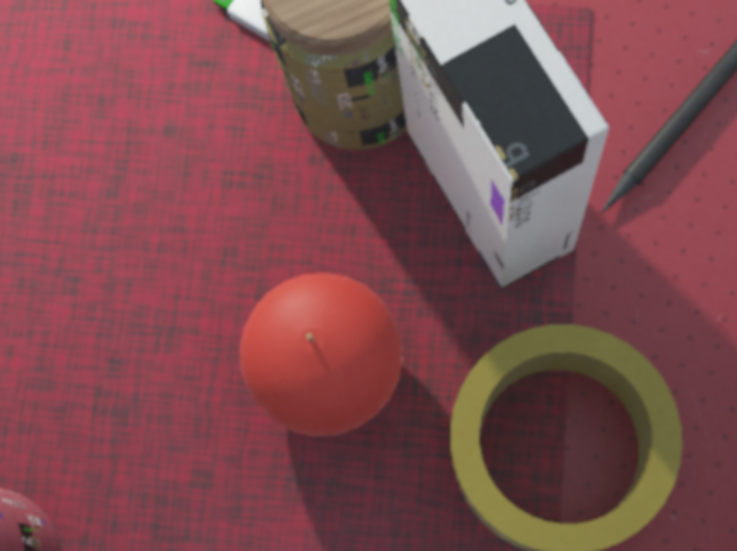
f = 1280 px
Going straight from the box at (494, 108) to the surface at (548, 112) covers 0.020 m.
Depth-wise, of the box at (494, 108) and the surface at (132, 193), the nearer is the box at (494, 108).
Comparing the surface at (548, 112) and the surface at (247, 371), the smaller distance from the camera belongs to the surface at (548, 112).
The distance from the camera to the surface at (546, 97) comes out to 0.469 m.
In camera coordinates, the surface at (387, 379) has a depth of 0.576 m.
From the lens, the surface at (589, 334) is about 0.574 m away.
